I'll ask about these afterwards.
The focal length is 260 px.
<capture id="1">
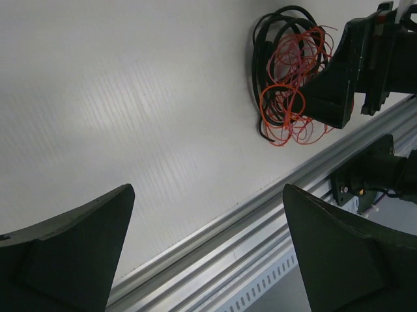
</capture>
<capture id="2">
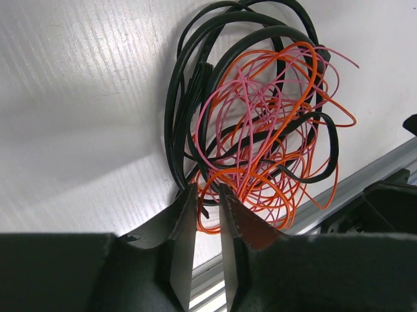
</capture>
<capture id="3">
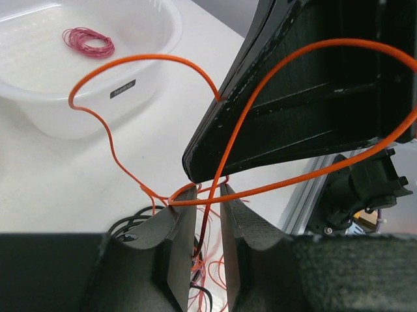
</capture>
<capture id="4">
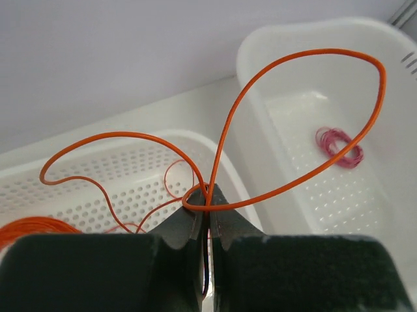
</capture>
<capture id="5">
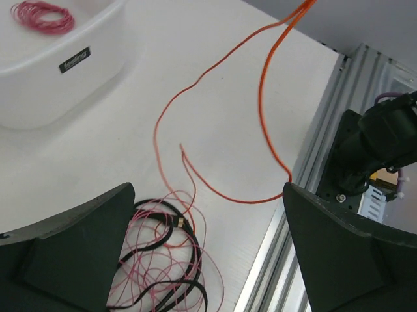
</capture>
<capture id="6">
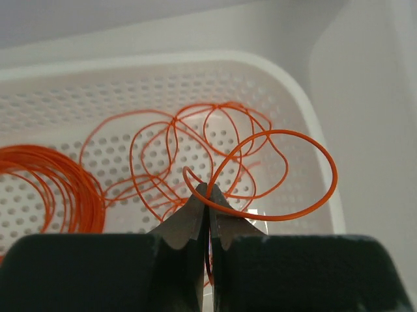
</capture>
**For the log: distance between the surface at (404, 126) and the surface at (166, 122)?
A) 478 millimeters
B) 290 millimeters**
B

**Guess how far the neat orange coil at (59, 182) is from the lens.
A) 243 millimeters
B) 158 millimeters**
A

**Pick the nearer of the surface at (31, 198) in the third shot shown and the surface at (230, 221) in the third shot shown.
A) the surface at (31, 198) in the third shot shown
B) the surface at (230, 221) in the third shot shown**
B

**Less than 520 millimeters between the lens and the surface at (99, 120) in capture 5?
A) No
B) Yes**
B

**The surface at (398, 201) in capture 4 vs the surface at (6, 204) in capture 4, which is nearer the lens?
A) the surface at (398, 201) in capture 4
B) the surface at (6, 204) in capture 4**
B

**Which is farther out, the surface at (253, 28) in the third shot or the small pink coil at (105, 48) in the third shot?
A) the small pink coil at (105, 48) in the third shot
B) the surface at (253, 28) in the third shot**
A

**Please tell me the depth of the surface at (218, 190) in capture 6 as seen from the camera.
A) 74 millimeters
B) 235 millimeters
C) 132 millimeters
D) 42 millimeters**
C

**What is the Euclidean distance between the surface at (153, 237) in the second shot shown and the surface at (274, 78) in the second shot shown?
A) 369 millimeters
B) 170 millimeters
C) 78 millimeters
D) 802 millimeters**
B

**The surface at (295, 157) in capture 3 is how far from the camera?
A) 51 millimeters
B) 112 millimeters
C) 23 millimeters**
B

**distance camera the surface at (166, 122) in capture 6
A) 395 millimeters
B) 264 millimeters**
B

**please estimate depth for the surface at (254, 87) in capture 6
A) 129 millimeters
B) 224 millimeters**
B

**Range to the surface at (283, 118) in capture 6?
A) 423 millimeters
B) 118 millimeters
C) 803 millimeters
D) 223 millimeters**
D

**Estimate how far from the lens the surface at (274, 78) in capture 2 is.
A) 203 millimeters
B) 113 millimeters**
A

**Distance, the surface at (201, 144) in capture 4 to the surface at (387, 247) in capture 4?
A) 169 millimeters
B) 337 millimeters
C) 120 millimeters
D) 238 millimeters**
B

